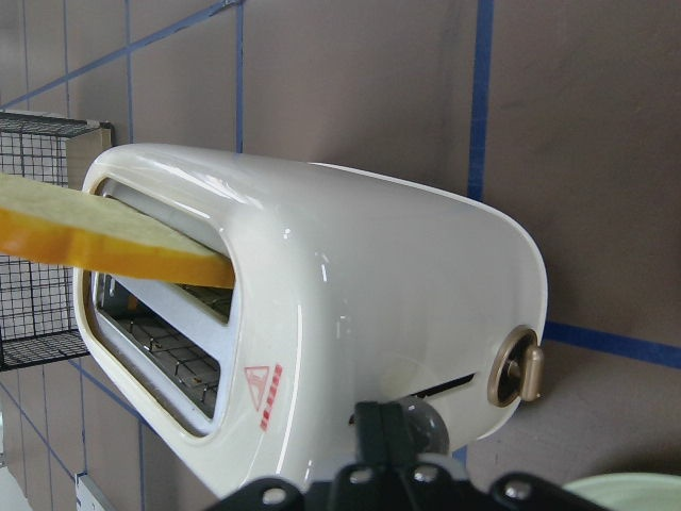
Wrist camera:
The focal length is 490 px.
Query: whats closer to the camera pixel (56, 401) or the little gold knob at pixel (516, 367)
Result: the little gold knob at pixel (516, 367)
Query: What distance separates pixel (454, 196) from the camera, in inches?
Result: 11.1 inches
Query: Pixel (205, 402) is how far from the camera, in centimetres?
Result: 21.2 centimetres
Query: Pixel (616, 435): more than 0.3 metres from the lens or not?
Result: no
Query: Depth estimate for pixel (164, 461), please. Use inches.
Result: 24.8 inches
